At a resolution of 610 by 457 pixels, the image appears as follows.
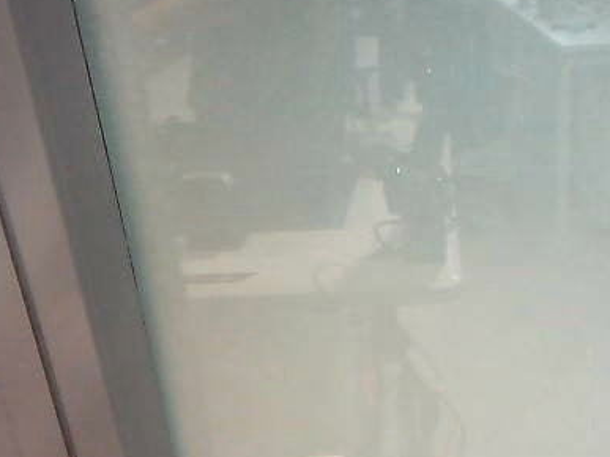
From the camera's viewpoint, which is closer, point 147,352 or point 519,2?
point 519,2

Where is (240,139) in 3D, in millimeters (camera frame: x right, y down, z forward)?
(-34, -47, 377)

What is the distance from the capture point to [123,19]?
1.193ft

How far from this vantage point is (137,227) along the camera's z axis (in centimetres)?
40.7

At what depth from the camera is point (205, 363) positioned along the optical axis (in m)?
0.435

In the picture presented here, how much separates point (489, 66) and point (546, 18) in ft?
0.112

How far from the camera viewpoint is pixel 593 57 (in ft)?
1.094

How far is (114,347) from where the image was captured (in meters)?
0.396

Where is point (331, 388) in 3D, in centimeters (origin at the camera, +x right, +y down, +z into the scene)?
(1.6, 9.5, 42.7)

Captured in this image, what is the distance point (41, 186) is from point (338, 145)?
0.467 feet

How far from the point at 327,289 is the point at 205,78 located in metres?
0.131

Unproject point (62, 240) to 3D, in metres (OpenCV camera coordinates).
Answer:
(-0.115, 0.005, 0.354)

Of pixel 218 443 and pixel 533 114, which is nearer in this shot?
pixel 533 114

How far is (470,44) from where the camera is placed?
1.117 ft

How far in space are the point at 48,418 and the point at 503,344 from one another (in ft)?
0.820

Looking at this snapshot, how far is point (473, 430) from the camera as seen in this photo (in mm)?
423

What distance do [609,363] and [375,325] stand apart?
0.133 meters

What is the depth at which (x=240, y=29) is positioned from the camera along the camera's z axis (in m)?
0.355

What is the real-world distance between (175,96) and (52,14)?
0.221 ft

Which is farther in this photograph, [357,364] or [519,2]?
[357,364]

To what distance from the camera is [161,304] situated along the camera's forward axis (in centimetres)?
42.4
